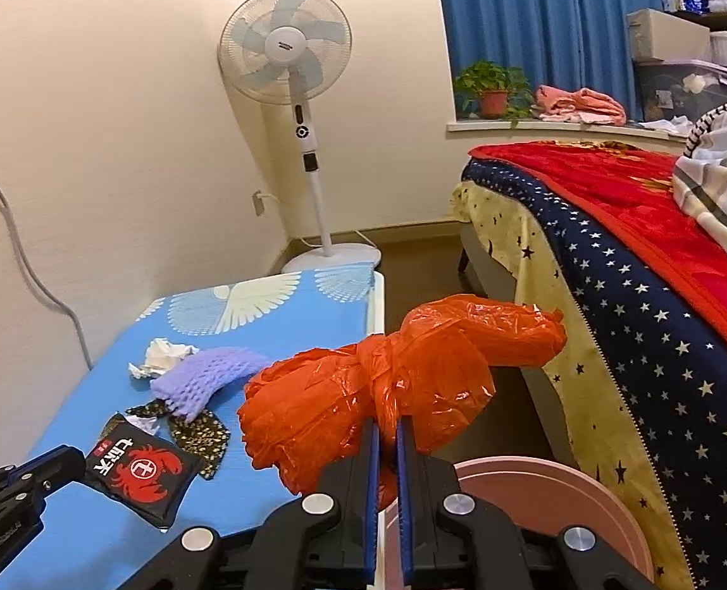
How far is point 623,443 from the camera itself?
0.936 feet

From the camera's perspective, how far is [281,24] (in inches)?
39.99

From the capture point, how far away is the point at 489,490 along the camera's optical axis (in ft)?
1.07

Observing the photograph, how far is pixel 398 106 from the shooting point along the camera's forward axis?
1440 millimetres

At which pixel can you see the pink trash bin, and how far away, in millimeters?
[608, 521], 249 millimeters

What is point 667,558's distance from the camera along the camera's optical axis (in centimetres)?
18.0

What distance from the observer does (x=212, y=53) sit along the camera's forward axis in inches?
39.86

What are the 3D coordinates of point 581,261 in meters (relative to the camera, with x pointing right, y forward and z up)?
(0.236, 0.378, 0.042)

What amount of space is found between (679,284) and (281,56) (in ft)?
4.02

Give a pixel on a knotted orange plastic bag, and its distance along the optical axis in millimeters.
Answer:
[381, 391], 122 millimeters

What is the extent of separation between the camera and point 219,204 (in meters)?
1.08

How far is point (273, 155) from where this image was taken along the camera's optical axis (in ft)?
5.08

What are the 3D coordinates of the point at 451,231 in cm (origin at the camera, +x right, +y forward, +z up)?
(38.1, 166.4, 28.4)

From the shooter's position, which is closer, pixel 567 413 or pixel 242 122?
pixel 567 413

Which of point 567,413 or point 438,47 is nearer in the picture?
point 567,413

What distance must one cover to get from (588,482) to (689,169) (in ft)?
1.53

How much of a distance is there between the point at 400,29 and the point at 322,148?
599mm

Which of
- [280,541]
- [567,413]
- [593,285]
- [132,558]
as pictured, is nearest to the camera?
[280,541]

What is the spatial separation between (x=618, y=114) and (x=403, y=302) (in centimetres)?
134.3

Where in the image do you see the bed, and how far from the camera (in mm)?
(703,363), 192 mm
